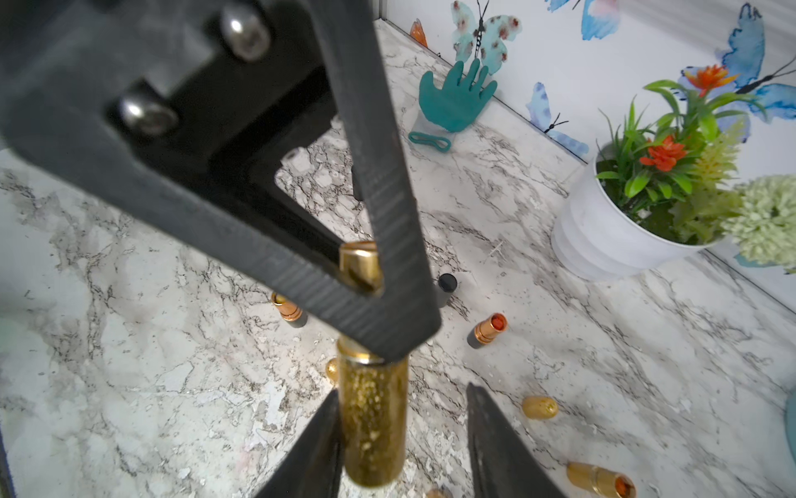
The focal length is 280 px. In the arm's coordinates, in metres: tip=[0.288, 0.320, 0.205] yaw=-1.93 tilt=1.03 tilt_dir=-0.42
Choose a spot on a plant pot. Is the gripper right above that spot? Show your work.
Plant pot: at (611, 241)
Where the gripper would land: (401, 406)
Gap right in the picture ≈ 0.216 m
Gap up in the picture ≈ 0.144 m
Picture right, in the arm's axes = (cos(yaw), sin(yaw)) = (cos(-1.93), sin(-1.93)) = (-0.352, -0.936)
Picture up, in the arm's axes = (-sin(yaw), cos(yaw)) = (0.936, -0.352)
Move = gap right × picture right + gap up × picture up = 0.216 × (-0.352, -0.936) + 0.144 × (0.936, -0.352) = (0.059, -0.253) m
Target = tip + move = (0.288, 0.320) + (0.059, -0.253) = (0.347, 0.067) m
Distance to move = √(0.059² + (-0.253)²) = 0.260 m
Lined up (within 0.02 m)? 0.260 ≥ 0.02, so no
